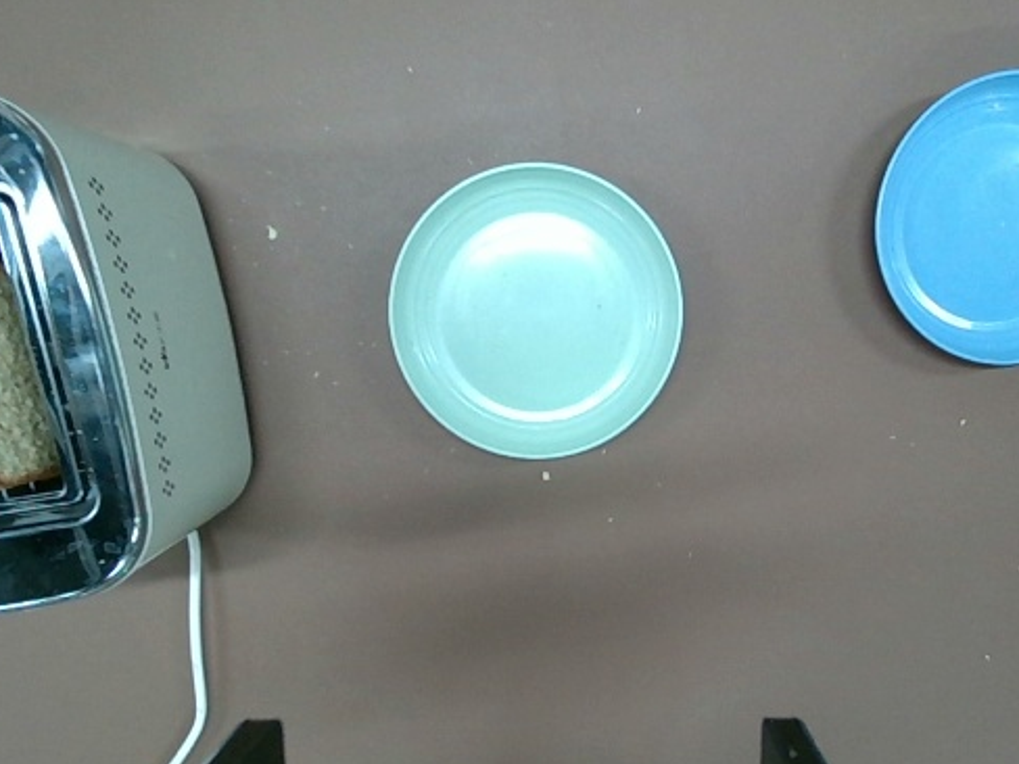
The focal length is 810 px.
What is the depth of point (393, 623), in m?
0.608
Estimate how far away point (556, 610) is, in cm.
61.3
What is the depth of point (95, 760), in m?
0.612
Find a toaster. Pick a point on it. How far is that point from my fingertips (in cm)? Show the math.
Where the fingertips would meet: pixel (526, 736), depth ≈ 16.4 cm
Toaster: pixel (155, 339), depth ≈ 43.6 cm
Ahead = object depth − fingertip depth = 43.6 − 16.4 = 27.2 cm
Right of the fingertips ≈ -21.8 cm
Down from the fingertips ≈ -11.2 cm
Distance = √(ahead² + right² + down²) = √(27.2² + (-21.8)² + (-11.2)²) = 36.6 cm
